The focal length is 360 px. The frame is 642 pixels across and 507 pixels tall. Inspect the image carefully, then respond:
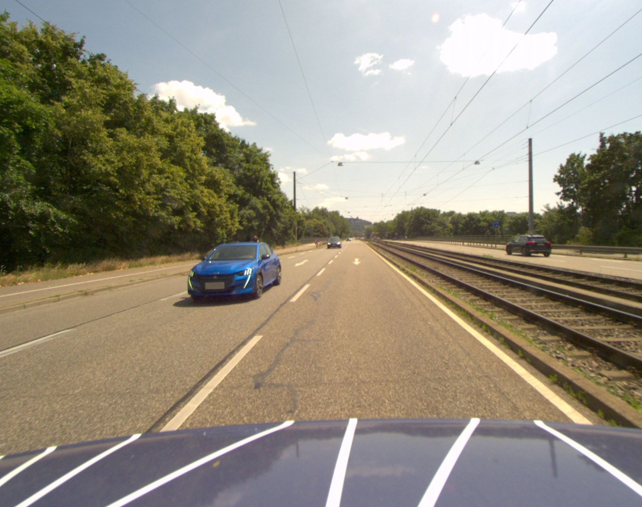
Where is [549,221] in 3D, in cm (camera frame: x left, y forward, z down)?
(-2516, 3710, -352)

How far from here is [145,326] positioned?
7.66 metres

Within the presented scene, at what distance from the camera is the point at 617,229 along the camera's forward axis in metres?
28.1

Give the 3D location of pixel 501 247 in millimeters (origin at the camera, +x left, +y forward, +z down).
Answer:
(-21420, 40595, -723)

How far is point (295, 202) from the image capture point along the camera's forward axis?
59.5 m

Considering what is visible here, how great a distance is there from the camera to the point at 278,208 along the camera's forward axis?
4107 centimetres

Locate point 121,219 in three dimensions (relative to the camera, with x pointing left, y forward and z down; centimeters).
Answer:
(933, 1802, -164)

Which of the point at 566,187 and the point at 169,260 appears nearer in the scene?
the point at 169,260

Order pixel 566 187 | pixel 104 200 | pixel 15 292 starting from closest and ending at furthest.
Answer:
pixel 15 292 → pixel 104 200 → pixel 566 187

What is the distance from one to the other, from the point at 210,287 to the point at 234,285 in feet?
1.90

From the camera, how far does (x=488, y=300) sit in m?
7.96

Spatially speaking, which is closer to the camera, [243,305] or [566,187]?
[243,305]

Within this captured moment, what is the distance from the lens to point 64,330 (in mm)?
7694

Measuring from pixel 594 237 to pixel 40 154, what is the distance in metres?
38.9

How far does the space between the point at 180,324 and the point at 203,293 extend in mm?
1335

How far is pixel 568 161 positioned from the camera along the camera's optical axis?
37249 mm

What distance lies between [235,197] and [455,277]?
82.5 feet

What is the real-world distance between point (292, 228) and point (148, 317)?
40.7 meters

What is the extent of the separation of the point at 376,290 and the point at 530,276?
5708 mm

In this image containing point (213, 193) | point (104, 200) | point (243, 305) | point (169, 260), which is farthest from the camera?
point (213, 193)

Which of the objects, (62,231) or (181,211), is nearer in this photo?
(62,231)

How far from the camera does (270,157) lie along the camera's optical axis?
138ft

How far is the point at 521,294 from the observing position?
9.31 meters
